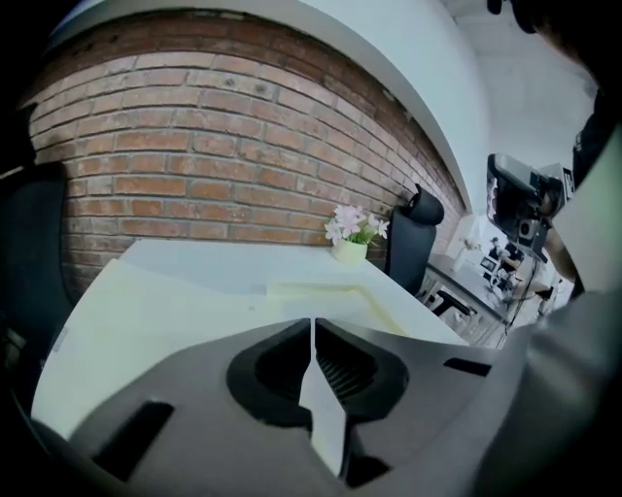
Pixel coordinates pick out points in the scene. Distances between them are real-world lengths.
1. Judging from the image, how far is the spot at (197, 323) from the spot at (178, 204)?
32.7 cm.
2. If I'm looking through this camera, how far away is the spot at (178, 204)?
30.9 cm.
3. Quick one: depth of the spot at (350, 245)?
49.6 cm.
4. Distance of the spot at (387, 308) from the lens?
32.7 cm.
